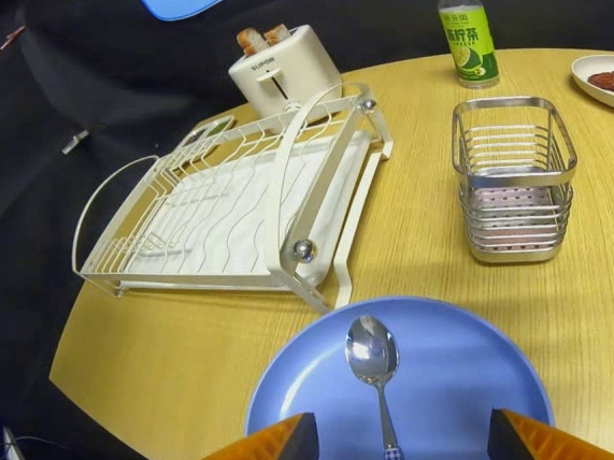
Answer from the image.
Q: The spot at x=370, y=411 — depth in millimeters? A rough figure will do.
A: 193 millimetres.
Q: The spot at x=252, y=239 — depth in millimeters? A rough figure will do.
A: 384 millimetres.
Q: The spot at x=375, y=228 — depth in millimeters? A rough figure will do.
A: 313 millimetres.
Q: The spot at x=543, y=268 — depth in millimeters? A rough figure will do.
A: 202 millimetres.
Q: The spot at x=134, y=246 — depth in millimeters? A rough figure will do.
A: 553 millimetres.
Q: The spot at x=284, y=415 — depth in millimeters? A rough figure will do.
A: 215 millimetres.
